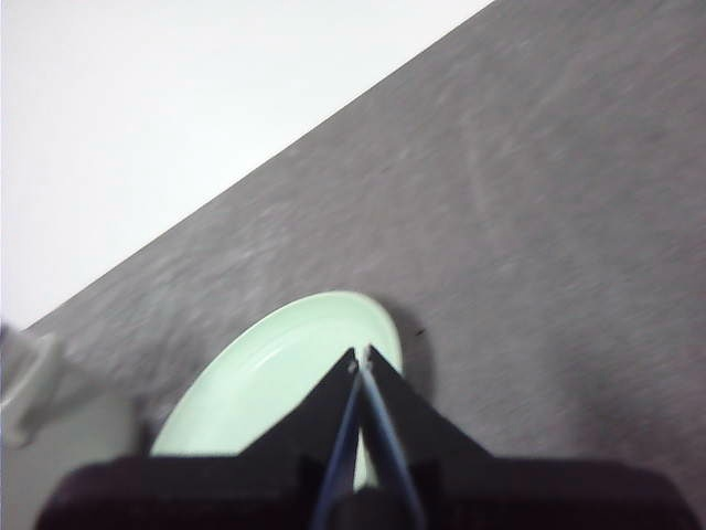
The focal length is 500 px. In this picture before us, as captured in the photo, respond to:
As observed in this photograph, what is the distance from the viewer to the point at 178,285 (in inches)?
25.15

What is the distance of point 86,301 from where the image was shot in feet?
2.773

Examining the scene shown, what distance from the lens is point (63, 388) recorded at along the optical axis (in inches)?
12.70

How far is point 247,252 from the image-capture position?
0.578m

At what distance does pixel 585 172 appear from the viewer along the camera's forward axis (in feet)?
1.077

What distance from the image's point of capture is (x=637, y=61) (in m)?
0.385

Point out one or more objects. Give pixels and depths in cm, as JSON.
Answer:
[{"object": "plate", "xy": [277, 382], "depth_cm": 35.6}]

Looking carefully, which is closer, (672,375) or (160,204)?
(672,375)

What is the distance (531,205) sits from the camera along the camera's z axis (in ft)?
1.102

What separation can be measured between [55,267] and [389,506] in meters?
1.002

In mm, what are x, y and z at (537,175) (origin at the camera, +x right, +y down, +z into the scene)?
(125, -63, 356)

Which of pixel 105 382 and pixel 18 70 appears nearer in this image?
pixel 105 382

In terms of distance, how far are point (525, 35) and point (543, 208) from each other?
31.5 cm

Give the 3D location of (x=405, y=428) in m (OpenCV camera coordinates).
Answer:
(0.008, 0.029, 0.088)

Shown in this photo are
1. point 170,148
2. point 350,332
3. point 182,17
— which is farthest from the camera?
point 170,148

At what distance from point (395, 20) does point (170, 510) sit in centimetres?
75.6

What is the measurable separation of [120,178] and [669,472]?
834 millimetres

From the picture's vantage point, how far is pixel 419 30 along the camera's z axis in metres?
0.719
